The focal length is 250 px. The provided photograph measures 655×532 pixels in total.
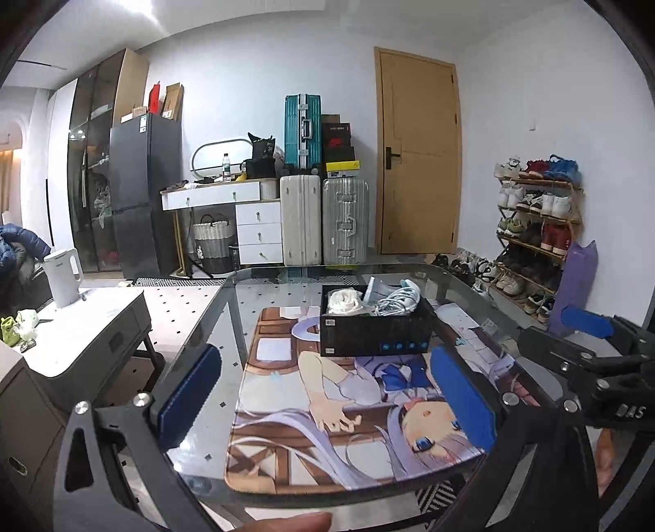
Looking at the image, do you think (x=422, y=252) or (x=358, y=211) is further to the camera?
(x=422, y=252)

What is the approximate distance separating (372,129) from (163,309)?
225.2 cm

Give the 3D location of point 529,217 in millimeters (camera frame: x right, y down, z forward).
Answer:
(1433, -383, 1311)

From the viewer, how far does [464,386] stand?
0.07 meters

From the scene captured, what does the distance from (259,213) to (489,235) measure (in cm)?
198.5

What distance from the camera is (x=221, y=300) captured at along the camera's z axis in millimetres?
566

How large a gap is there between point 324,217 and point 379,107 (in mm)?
1254

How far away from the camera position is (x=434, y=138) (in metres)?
2.08

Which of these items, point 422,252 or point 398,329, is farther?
point 422,252

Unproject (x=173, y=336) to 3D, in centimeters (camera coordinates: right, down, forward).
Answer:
(-79.8, 33.5, 111.2)

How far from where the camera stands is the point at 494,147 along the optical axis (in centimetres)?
164.1

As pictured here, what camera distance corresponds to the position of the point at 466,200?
2216 mm

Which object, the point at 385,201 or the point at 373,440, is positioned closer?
the point at 373,440

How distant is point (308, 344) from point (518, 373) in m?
0.36

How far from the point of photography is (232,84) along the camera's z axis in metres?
1.75

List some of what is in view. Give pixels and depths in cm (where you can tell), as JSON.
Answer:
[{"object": "grey side cabinet", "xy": [82, 327]}, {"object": "glass table", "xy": [229, 311]}, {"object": "black box", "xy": [375, 334], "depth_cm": 36.5}, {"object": "door", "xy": [418, 160], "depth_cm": 215.7}, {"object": "white kettle", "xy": [64, 276]}, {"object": "anime-print mat", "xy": [328, 409], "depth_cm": 27.6}]

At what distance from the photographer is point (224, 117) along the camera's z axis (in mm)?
1863

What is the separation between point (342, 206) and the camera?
5.848 feet
